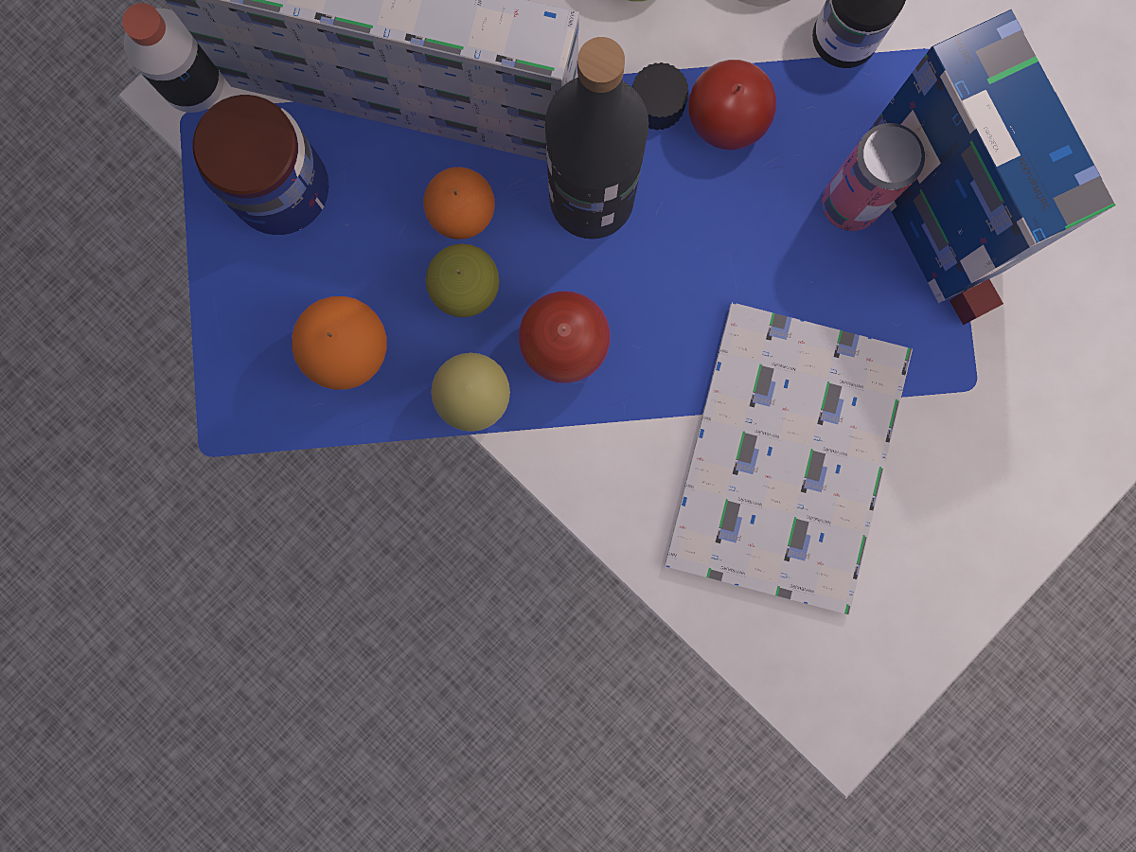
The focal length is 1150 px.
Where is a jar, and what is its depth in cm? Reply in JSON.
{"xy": [260, 164], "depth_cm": 90.5}
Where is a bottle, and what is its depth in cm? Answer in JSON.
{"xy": [170, 58], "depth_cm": 93.8}
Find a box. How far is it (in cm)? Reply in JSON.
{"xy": [989, 158], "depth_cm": 81.0}
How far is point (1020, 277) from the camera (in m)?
1.02
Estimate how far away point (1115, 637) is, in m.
1.63
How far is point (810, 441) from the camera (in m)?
0.99
